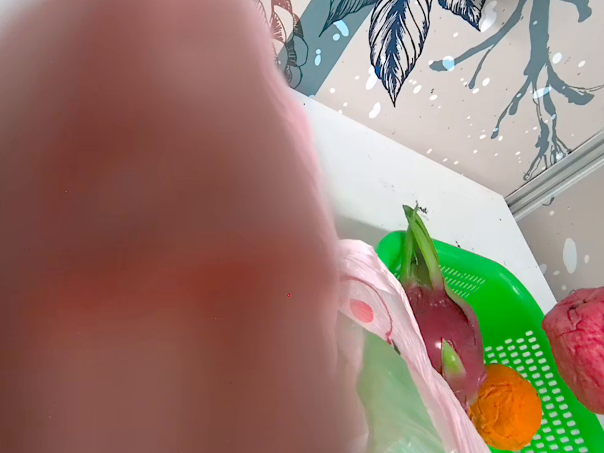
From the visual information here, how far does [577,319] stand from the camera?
27.7cm

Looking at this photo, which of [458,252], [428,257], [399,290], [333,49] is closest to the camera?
[399,290]

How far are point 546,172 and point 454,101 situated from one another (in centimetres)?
32.8

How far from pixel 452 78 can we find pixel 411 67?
0.081 m

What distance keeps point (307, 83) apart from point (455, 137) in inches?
12.67

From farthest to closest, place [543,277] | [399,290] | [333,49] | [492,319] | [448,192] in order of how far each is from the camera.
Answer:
[543,277] → [448,192] → [333,49] → [492,319] → [399,290]

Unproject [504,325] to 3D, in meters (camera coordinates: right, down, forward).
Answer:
(0.235, 0.106, 0.499)

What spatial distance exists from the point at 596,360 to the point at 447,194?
525 mm

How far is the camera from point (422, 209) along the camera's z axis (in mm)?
674

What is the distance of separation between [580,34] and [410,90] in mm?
271

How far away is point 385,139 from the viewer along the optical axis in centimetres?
72.1

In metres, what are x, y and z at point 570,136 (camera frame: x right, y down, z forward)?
(0.533, -0.170, 0.831)

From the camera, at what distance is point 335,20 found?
0.572m

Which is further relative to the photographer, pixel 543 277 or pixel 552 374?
pixel 543 277

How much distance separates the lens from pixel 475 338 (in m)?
0.387

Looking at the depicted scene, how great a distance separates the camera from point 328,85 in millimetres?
651

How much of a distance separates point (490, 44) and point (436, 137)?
181 mm

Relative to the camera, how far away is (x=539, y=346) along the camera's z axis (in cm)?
47.3

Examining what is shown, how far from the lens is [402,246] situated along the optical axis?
38.0 centimetres

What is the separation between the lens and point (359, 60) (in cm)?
62.8

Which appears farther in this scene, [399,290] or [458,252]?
[458,252]

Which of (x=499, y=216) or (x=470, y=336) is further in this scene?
(x=499, y=216)

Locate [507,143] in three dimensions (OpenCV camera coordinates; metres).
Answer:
(0.405, -0.155, 0.824)
